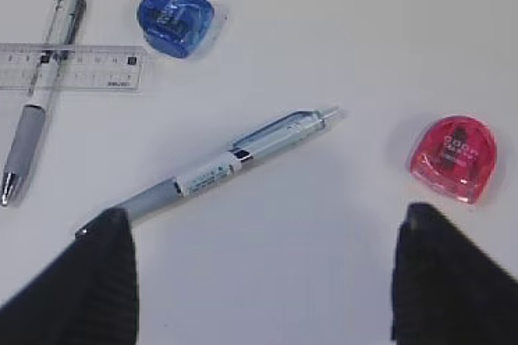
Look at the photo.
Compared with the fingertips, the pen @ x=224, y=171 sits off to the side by 0.6 inches left.
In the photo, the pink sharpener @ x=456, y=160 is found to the right of the gripper.
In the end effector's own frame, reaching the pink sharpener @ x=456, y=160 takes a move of 3.9 inches right, 4.0 inches down and 7.4 inches forward.
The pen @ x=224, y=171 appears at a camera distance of 13.7 inches.
